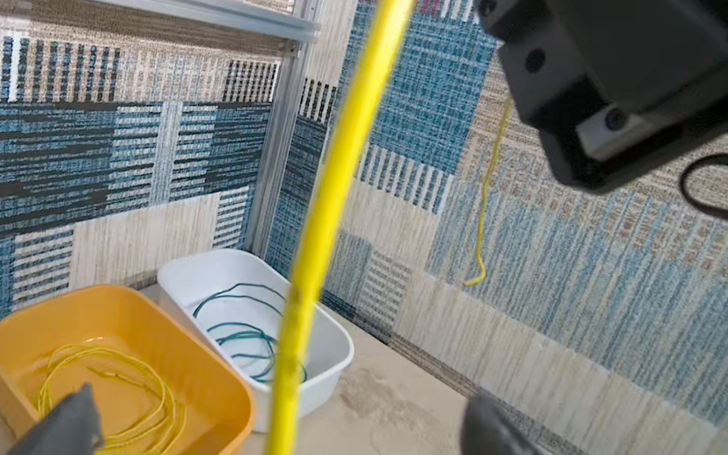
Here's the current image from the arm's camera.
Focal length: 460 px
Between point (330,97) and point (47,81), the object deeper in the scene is point (330,97).
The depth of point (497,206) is 0.671 m.
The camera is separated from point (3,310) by 0.479 m.
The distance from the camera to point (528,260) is 0.670 m.
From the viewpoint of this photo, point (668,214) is 0.591 m away.
